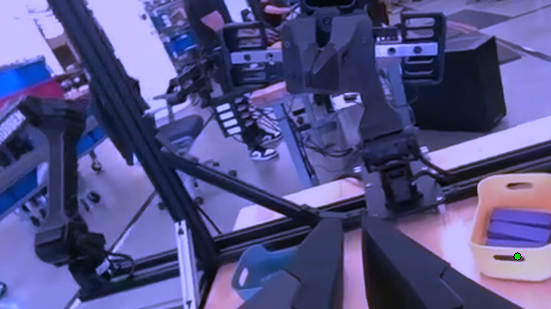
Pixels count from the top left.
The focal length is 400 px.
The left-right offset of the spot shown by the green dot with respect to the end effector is 0.211 m right.
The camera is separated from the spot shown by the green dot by 0.442 m.
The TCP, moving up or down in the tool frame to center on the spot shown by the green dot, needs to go 0.198 m down.
